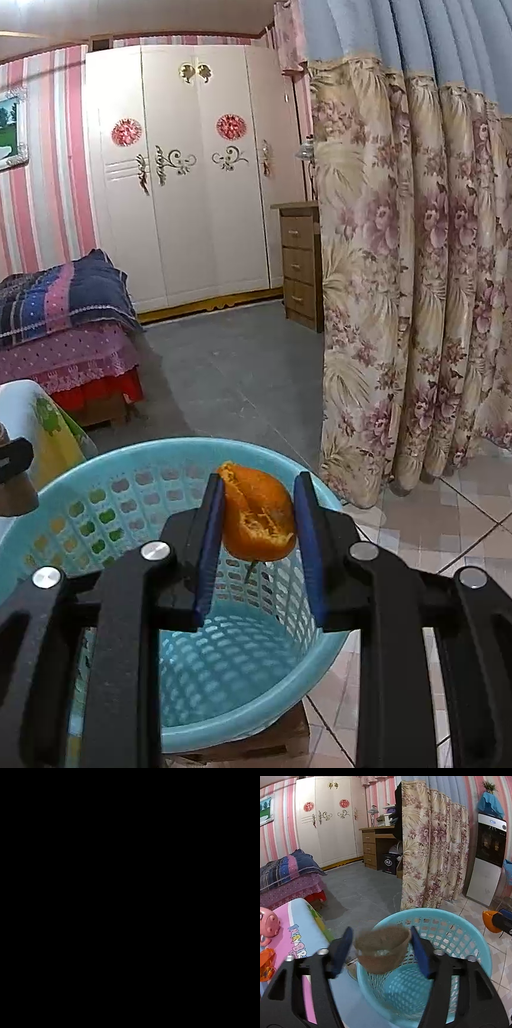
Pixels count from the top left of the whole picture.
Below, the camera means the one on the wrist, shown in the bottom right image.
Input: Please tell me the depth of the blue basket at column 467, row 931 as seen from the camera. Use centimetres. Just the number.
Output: 22.0
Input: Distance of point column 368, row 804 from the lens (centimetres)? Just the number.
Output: 205.9
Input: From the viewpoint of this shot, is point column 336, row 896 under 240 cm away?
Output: Yes.
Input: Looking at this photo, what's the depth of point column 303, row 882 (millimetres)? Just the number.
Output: 817
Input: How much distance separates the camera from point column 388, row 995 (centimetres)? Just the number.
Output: 29.2
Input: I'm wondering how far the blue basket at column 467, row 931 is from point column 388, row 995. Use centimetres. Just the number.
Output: 29.3
